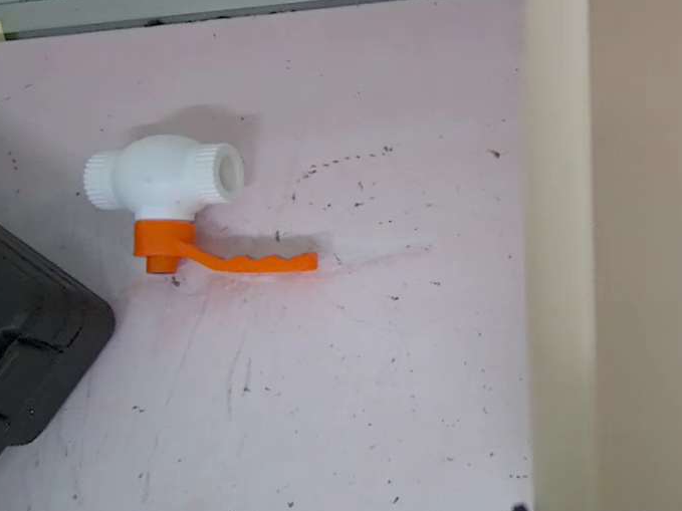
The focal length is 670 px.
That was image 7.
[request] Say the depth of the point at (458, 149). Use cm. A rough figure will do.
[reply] 38 centimetres
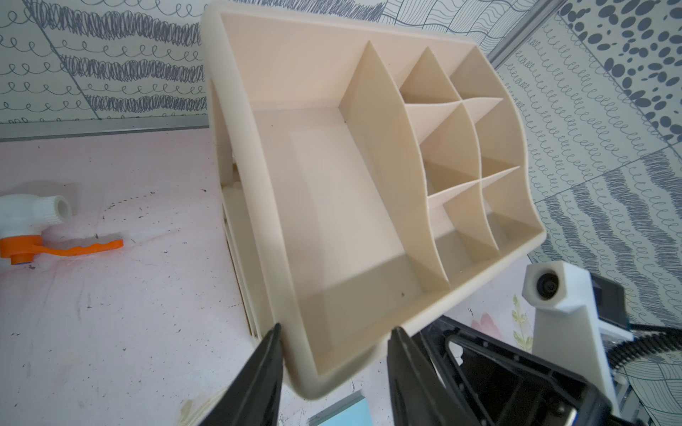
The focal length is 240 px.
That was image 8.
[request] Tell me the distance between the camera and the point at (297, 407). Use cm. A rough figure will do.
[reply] 29 centimetres
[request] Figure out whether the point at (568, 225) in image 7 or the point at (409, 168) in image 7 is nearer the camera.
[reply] the point at (568, 225) in image 7
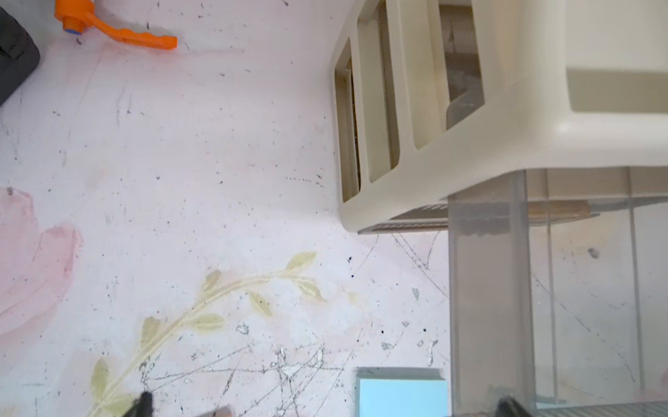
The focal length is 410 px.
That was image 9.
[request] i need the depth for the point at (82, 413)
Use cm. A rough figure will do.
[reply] 30 centimetres
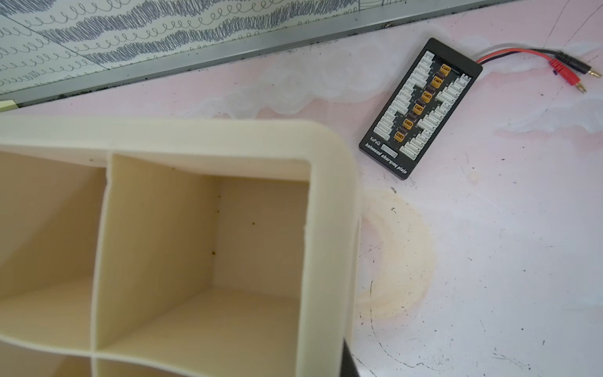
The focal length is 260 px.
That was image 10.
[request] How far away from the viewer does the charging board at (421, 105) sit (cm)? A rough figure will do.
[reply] 30 centimetres
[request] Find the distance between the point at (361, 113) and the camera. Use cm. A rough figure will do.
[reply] 33 centimetres
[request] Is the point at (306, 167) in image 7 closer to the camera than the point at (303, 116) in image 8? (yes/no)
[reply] no
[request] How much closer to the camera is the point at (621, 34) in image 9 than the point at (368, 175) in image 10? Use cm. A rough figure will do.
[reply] 16 centimetres
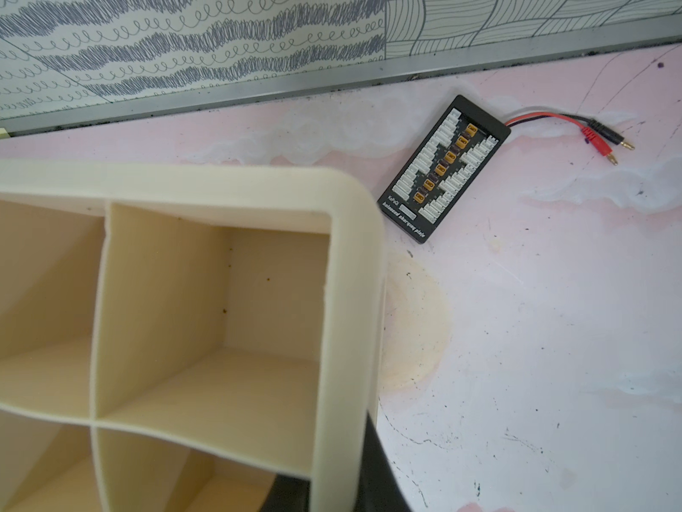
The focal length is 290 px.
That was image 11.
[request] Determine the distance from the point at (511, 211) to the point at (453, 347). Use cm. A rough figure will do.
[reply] 15 centimetres
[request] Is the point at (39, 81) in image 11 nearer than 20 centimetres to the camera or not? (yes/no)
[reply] no
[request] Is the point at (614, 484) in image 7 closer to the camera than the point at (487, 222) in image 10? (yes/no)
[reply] yes
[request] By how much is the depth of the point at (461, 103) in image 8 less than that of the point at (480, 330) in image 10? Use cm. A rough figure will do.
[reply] 12 centimetres
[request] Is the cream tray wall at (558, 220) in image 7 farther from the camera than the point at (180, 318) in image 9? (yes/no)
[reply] no
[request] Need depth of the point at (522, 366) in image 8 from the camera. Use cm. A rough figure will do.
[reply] 13 centimetres
